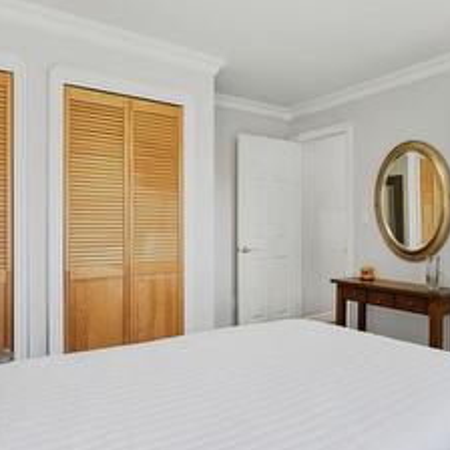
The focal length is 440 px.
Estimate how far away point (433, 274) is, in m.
3.31
